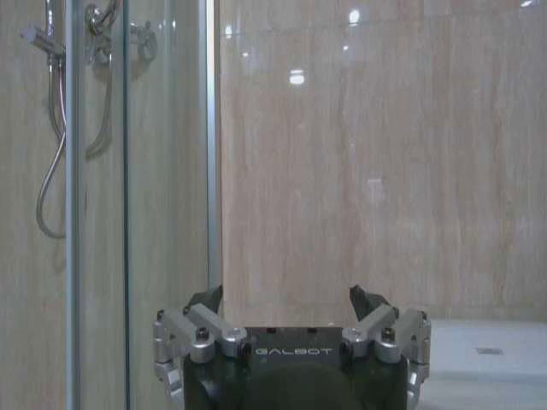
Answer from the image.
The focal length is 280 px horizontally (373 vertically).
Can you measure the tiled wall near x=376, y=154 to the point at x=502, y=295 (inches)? About 16.2 inches.
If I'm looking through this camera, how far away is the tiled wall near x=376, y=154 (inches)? About 29.6 inches.
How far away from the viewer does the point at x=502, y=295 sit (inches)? About 27.6 inches.
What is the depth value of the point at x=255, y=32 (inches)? About 31.3 inches.
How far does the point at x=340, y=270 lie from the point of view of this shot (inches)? About 29.4 inches.
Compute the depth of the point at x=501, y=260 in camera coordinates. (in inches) About 27.8 inches.
